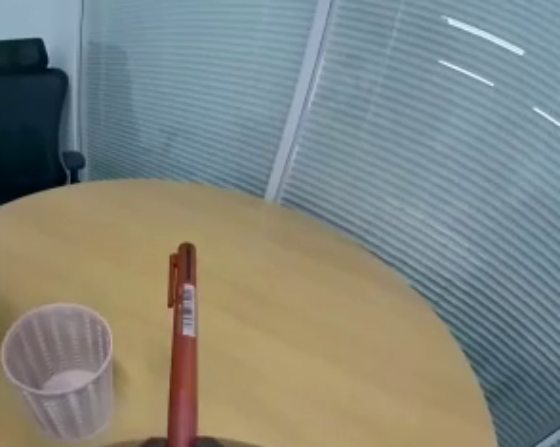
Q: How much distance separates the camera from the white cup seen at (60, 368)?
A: 0.194 meters
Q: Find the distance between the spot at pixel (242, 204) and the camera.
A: 0.751 meters
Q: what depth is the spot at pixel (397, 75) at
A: 0.687 meters
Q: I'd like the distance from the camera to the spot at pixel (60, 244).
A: 0.375 meters
